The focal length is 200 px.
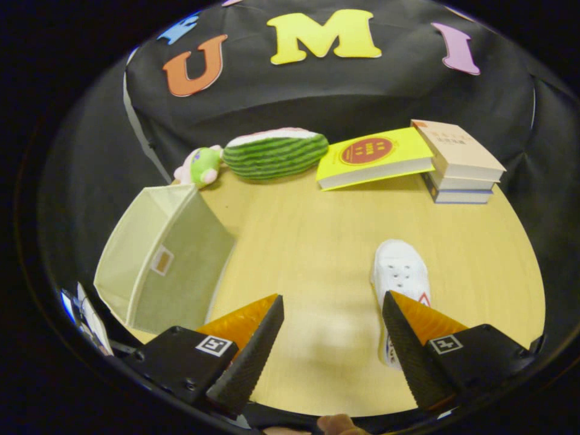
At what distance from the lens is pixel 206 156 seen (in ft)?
1.754

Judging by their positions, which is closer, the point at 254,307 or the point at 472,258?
the point at 254,307

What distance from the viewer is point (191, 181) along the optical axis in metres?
0.547

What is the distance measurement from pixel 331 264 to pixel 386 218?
0.523 feet

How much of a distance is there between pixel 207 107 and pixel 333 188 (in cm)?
64.6

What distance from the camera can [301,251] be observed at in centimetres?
35.1

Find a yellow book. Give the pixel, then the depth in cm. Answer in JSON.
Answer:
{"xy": [371, 158], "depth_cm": 38.2}

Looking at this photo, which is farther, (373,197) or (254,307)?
(373,197)

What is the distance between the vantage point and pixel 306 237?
14.63 inches

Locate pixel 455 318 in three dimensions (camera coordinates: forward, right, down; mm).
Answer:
(177, 245, 187)

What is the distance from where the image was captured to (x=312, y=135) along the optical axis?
0.455 m

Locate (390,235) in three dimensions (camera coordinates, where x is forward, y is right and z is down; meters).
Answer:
(0.326, 0.185, 0.040)

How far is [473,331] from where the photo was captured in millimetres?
44

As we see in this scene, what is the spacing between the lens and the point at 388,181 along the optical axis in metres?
0.433

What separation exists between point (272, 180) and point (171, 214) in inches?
13.32

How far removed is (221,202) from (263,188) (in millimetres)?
127

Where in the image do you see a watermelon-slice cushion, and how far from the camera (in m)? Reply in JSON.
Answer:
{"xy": [275, 154], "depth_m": 0.444}

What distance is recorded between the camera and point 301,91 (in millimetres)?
522

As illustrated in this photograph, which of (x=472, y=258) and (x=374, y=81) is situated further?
(x=374, y=81)
